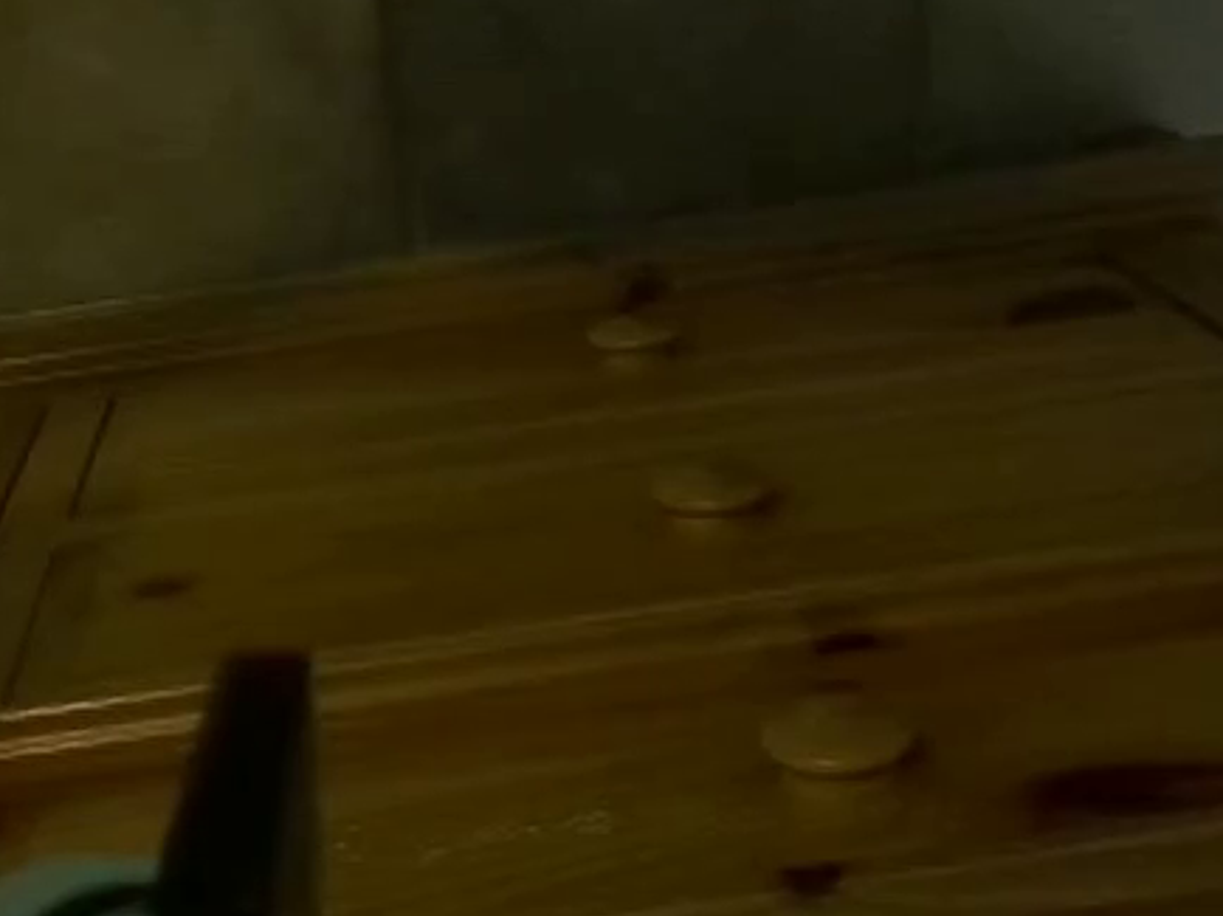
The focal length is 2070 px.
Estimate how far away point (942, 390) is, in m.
0.912
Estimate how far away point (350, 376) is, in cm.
104.1
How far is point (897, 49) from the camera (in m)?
1.215
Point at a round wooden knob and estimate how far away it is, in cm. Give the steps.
Pixel: (835, 739)
Edge pixels: (762, 735), (917, 735)
Apparent size = 917 − 762 = 155 px
True size ≈ 4.5 cm
Depth = focal length × true size / apparent size = 2070 × 4.5 / 155 = 60.1 cm
